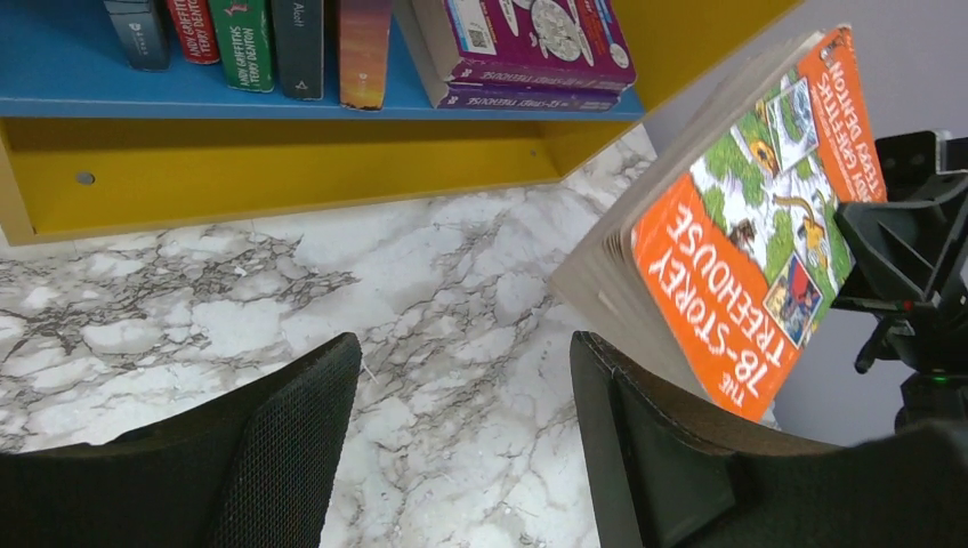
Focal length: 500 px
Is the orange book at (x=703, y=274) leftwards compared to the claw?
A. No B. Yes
A. No
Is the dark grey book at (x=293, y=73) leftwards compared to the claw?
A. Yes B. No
A. Yes
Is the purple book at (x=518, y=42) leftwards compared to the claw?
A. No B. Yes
A. No
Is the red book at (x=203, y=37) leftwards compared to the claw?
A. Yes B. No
A. Yes
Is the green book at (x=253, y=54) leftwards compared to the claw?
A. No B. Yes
B. Yes
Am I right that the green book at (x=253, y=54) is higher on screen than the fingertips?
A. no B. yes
B. yes
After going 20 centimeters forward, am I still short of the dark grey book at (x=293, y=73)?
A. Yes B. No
B. No
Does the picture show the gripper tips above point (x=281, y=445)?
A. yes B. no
A. yes
